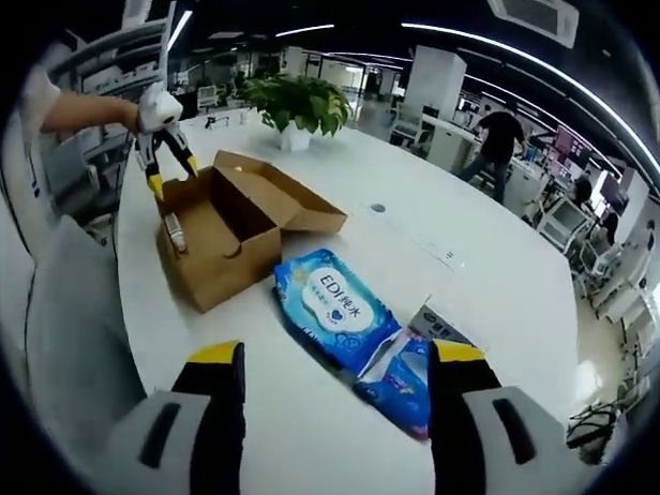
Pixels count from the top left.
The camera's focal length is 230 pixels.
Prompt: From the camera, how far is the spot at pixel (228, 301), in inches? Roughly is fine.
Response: Around 12 inches

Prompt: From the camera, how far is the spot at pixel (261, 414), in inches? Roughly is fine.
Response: Around 8 inches

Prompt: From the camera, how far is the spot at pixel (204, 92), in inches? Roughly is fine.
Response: Around 147 inches

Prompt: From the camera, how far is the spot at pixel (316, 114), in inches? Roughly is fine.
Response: Around 24 inches

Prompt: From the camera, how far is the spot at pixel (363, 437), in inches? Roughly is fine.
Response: Around 8 inches

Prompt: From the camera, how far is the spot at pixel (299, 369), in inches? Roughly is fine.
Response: Around 10 inches

